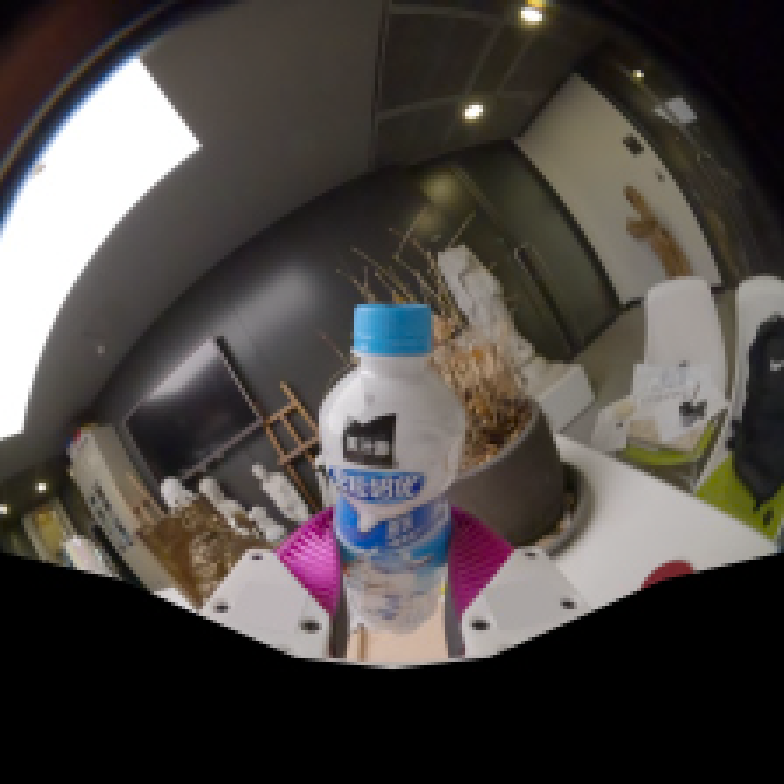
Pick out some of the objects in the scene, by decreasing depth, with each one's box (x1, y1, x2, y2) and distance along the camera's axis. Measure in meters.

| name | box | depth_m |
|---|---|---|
| wooden easel | [262, 382, 318, 511] | 2.446 |
| black television | [126, 340, 262, 483] | 2.334 |
| white statue | [252, 466, 312, 525] | 2.255 |
| white statue | [161, 476, 196, 511] | 2.101 |
| white statue | [438, 245, 567, 396] | 2.094 |
| white statue | [248, 508, 287, 546] | 0.792 |
| gray plant pot | [448, 402, 567, 546] | 0.387 |

